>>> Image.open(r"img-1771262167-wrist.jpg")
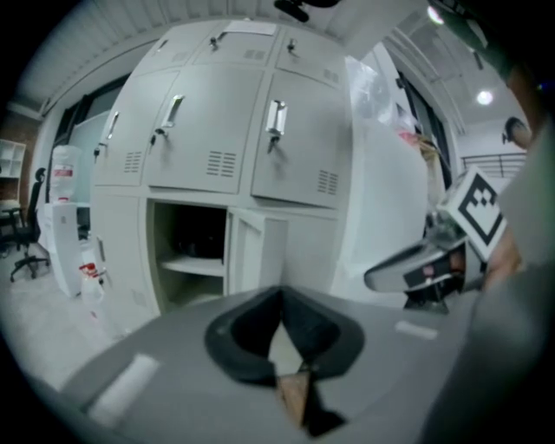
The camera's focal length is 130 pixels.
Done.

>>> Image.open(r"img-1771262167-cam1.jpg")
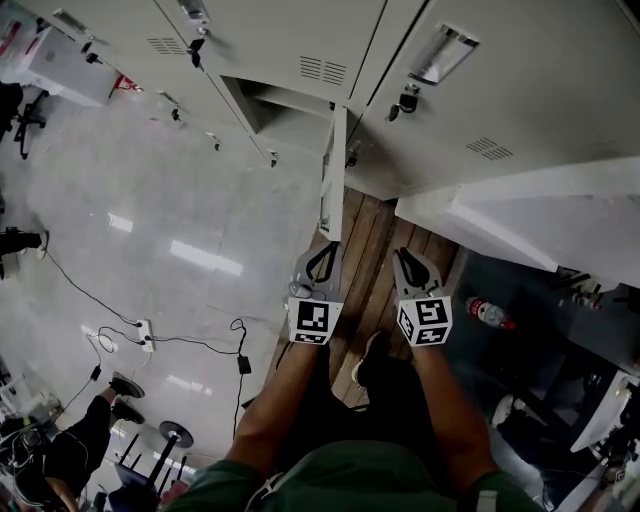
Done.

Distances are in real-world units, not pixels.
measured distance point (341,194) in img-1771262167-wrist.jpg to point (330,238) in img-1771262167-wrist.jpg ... 14 cm.
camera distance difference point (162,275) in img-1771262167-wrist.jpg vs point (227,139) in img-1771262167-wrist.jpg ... 6 cm.
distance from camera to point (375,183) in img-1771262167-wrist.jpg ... 35 cm.
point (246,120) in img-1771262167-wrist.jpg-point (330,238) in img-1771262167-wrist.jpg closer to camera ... Point (246,120) in img-1771262167-wrist.jpg.
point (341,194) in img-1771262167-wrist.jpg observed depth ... 37 cm.
